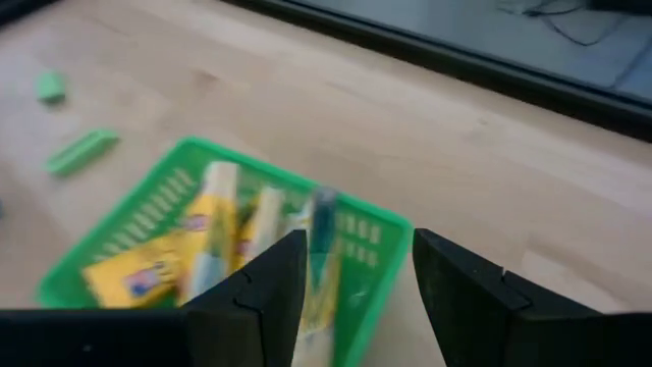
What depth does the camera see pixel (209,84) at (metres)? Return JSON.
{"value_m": 0.330}

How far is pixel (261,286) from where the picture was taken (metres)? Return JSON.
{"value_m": 0.066}

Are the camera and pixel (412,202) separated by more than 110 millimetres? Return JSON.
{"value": true}

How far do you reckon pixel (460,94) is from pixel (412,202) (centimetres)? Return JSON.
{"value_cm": 11.8}

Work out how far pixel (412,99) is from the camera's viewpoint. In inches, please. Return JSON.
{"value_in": 11.2}

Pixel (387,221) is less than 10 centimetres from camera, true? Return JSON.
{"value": false}

